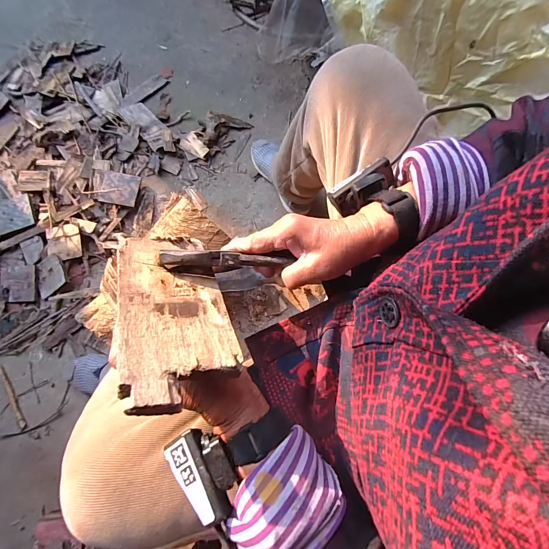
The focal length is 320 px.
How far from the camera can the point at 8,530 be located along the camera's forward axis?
2.066ft

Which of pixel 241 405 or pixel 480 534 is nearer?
pixel 480 534

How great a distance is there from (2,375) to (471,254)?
91.6cm

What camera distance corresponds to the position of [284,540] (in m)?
0.220

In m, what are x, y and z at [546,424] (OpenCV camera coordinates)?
(0.078, 0.043, 0.093)

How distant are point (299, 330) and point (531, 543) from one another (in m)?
0.268

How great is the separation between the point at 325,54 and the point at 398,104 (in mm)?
361

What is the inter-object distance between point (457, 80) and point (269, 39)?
44.9cm

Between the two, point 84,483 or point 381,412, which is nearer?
point 381,412

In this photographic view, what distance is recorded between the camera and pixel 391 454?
0.559 ft

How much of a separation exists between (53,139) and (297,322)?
892mm

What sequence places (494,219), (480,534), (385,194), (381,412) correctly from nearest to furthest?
1. (480,534)
2. (494,219)
3. (381,412)
4. (385,194)

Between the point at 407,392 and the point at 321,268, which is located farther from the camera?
the point at 321,268

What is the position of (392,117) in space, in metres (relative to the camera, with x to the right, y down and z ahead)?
(0.145, -0.194, 0.393)

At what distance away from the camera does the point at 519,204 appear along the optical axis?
161mm

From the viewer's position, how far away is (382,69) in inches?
15.84

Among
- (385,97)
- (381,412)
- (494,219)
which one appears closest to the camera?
(494,219)

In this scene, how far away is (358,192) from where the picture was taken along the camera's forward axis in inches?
12.83

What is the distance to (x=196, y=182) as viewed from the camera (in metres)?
0.857

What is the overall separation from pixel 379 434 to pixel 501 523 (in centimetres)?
8.5

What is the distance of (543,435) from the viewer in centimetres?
9.3

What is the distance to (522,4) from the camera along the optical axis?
39.6 centimetres

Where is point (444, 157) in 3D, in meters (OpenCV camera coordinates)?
(0.152, -0.104, 0.286)
